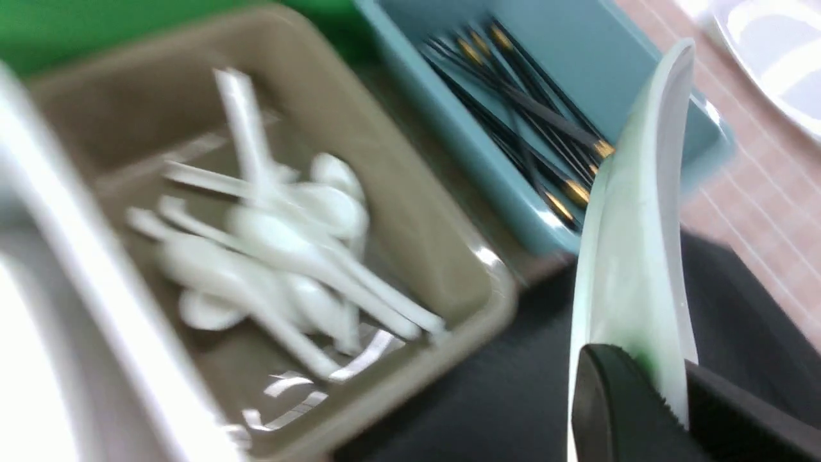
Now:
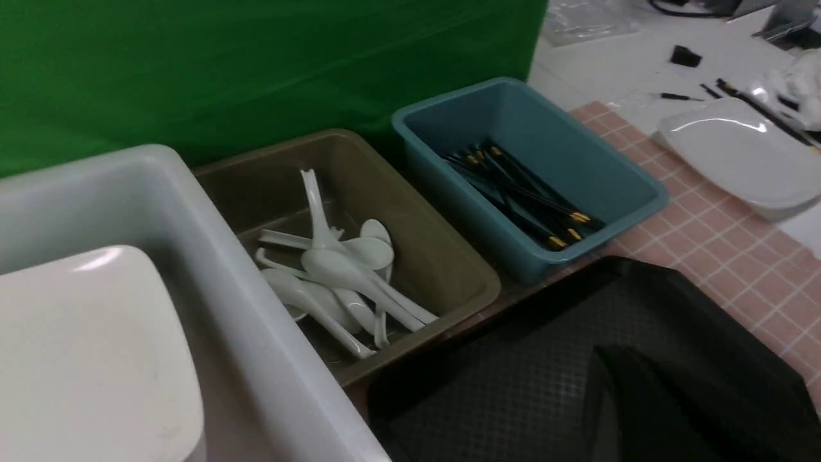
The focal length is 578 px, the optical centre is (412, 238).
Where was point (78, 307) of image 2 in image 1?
out of view
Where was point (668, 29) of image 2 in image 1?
out of view
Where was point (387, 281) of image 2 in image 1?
[354, 253]
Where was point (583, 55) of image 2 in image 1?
out of view
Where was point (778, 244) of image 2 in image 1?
out of view
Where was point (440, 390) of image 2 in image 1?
[417, 423]
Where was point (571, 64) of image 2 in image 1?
out of view
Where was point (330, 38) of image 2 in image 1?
out of view
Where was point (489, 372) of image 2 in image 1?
[481, 395]
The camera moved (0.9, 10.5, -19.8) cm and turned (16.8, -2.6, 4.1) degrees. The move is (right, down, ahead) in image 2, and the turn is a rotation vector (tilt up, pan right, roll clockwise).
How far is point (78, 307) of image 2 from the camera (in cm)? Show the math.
Match in image 1: out of view, so can't triangulate
Depth ≈ 49.6 cm
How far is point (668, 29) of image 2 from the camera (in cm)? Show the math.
Match in image 1: out of view, so can't triangulate
Depth ≈ 122.9 cm
